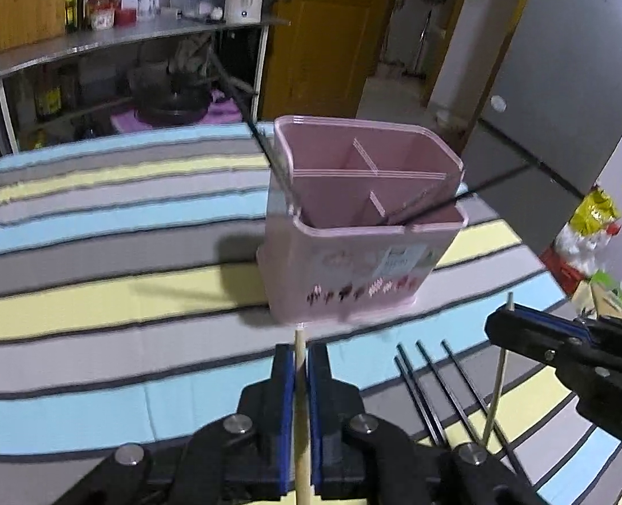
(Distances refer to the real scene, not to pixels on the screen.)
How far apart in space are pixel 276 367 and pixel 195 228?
10.67 inches

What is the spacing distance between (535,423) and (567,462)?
6.4 centimetres

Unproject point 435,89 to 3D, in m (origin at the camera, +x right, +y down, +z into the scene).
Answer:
(1.149, -1.489, 2.833)

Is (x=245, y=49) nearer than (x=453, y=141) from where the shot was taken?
Yes

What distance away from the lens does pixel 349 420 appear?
0.260 feet

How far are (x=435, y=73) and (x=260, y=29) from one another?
2168 millimetres

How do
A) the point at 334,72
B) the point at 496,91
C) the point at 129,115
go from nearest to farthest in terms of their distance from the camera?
1. the point at 496,91
2. the point at 129,115
3. the point at 334,72

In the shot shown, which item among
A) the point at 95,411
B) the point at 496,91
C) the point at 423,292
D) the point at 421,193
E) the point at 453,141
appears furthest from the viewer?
the point at 453,141

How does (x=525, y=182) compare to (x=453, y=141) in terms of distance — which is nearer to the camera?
(x=525, y=182)

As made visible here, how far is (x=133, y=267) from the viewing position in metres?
0.297

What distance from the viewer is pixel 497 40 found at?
2.164 m

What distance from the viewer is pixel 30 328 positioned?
0.741 feet

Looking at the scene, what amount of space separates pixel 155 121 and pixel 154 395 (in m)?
1.265

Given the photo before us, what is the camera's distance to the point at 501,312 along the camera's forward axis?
0.155m

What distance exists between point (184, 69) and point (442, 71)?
91.85 inches

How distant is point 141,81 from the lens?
1253mm

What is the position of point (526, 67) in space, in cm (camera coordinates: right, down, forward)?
(72.8, -62.6, 90.0)

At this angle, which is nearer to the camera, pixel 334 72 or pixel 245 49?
pixel 245 49

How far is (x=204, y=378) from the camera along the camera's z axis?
0.243 m

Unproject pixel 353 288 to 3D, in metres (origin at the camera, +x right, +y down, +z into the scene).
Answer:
(0.035, 0.030, 0.288)

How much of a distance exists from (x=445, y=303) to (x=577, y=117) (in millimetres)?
1020

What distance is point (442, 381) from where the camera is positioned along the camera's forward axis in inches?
10.99

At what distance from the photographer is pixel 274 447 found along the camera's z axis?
72mm
